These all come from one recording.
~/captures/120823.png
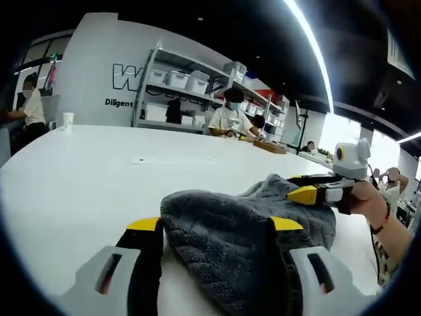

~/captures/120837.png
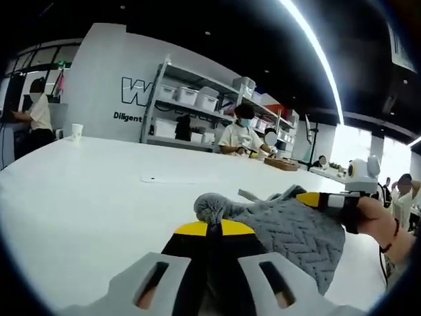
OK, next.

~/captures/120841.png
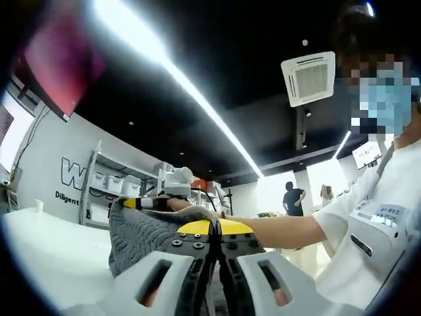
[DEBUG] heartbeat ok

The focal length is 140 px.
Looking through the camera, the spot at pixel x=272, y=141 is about 11.2 feet away.
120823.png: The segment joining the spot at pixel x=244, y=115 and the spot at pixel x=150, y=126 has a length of 5.4 feet.
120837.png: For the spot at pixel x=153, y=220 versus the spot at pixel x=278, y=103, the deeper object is the spot at pixel x=278, y=103.
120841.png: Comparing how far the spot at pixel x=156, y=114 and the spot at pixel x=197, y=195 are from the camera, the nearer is the spot at pixel x=156, y=114.
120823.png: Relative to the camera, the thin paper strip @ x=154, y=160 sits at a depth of 1.2 feet.
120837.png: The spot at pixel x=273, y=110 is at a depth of 13.1 feet.
